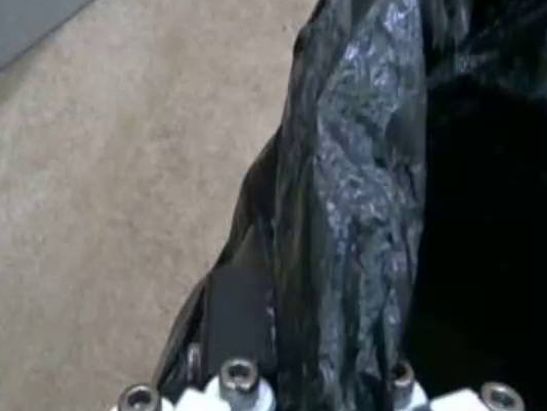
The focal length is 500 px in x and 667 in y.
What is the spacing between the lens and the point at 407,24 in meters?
0.130

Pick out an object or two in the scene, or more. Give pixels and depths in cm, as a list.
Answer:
- black bag liner (403, 199): 11.0 cm

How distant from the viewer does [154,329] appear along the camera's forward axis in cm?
47.7

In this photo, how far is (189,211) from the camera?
554mm

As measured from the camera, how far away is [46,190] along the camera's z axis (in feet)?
1.696

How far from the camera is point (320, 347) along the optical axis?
3.58 inches

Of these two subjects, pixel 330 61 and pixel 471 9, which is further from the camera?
pixel 471 9

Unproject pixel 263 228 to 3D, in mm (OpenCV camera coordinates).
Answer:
(-2, 5, 130)

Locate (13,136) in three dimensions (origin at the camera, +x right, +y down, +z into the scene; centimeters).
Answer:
(-28.5, -5.7, 53.7)

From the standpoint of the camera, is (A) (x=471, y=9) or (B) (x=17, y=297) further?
(B) (x=17, y=297)

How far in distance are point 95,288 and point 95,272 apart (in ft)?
0.047

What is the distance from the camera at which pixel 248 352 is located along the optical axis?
100mm

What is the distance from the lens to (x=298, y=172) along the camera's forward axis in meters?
0.112

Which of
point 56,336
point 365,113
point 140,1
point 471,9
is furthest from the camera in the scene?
point 140,1

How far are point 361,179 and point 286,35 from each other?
2.172 feet

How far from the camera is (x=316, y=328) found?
9.3 centimetres

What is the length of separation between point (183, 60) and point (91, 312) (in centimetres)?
29.9

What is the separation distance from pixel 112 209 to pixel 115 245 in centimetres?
3.6
